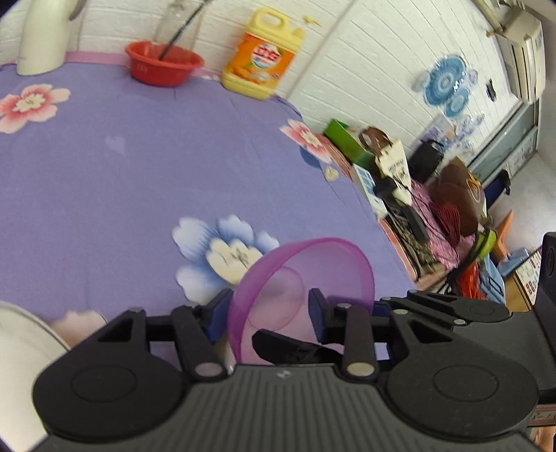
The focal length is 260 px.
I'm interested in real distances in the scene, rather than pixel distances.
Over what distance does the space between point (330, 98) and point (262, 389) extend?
946 millimetres

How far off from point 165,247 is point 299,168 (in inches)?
11.90

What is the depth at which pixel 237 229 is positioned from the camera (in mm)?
301

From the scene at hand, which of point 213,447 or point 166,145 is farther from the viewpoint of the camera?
point 166,145

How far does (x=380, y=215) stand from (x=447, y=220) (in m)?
0.560

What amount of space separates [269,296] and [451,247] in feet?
3.579

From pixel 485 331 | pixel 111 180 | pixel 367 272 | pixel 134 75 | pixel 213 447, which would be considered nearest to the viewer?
pixel 213 447

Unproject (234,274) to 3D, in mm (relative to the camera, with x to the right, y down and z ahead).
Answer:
(-54, 45, 259)

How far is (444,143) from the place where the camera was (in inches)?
52.79

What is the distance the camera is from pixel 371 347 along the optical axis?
2.75 inches

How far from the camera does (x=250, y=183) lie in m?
0.370

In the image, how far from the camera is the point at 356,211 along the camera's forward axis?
0.479m

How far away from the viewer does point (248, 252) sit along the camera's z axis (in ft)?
0.949

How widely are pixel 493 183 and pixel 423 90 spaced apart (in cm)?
217.7

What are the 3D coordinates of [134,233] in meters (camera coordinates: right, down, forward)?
(-0.151, 0.003, 0.224)

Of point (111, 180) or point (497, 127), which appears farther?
point (497, 127)

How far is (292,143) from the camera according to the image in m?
0.521

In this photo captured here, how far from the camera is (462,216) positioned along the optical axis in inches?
42.55

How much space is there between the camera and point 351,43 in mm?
657

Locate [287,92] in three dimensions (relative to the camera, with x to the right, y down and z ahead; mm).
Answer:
(2, -448, 755)

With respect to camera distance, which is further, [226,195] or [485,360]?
[226,195]

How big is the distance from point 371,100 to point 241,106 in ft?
2.042

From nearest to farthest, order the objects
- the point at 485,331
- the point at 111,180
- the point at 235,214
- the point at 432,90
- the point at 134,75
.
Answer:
the point at 485,331
the point at 111,180
the point at 235,214
the point at 134,75
the point at 432,90
